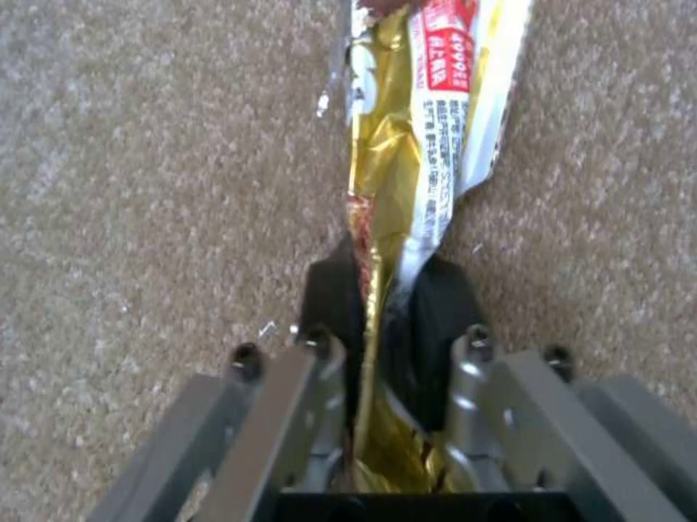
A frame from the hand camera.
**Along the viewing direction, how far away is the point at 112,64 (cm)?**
14.5

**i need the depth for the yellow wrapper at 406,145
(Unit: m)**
0.099

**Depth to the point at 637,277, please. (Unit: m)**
0.124

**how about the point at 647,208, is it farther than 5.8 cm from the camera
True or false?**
true

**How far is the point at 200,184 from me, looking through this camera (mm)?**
133

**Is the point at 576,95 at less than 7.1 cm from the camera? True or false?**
false

